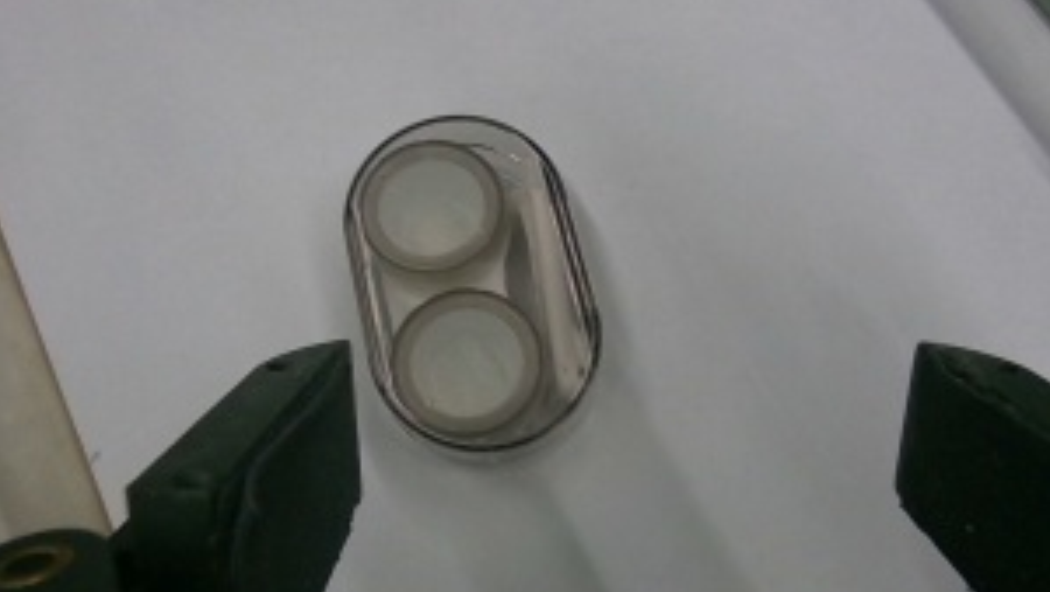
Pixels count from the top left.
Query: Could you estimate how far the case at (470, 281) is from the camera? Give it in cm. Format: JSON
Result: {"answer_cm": 13.8}
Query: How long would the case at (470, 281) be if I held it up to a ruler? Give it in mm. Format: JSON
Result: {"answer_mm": 64}
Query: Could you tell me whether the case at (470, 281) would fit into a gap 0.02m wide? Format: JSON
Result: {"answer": false}
